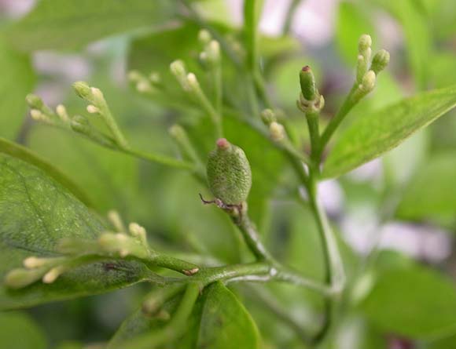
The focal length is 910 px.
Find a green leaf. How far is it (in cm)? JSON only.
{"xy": [202, 322], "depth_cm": 11.5}
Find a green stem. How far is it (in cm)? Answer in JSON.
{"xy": [159, 158], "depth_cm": 13.3}
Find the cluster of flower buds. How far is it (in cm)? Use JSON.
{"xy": [82, 255], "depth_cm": 10.8}
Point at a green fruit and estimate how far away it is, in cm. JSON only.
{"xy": [229, 173], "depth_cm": 11.5}
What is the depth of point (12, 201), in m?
0.117
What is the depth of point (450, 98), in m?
0.117
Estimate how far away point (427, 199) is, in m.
0.193
